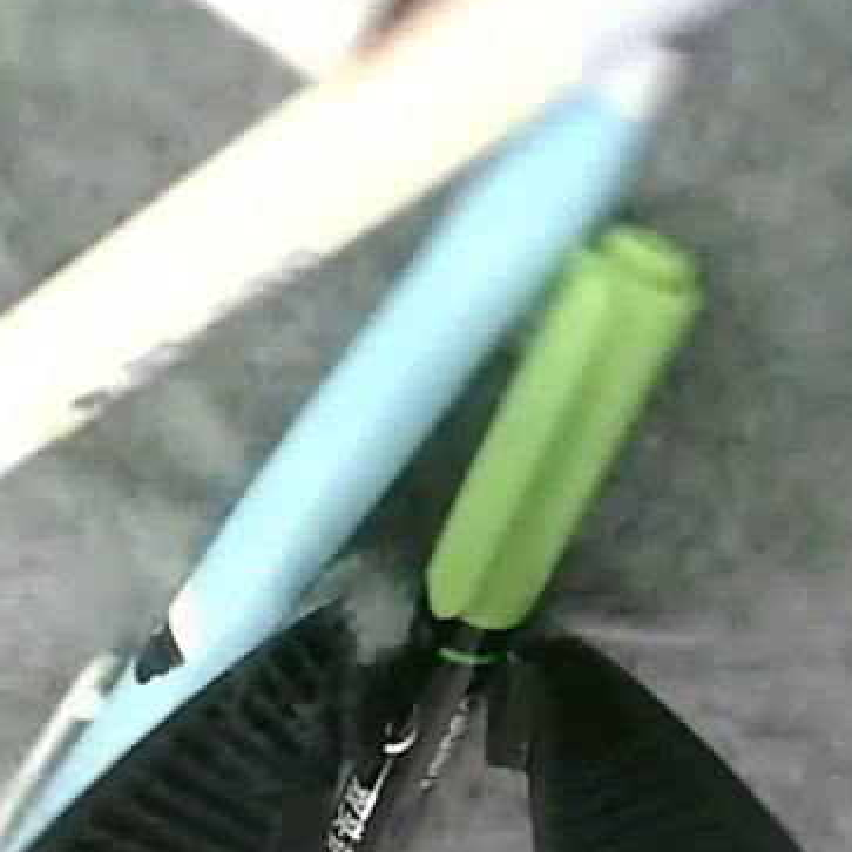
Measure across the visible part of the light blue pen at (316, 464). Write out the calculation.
True size ≈ 1.2 cm
Edges: (284, 438), (372, 508)
Size in the image = √((372 − 284)² + (508 − 438)²) = 112 px
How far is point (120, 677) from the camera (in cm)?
12.7
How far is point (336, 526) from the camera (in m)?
0.111
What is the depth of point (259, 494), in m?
0.111
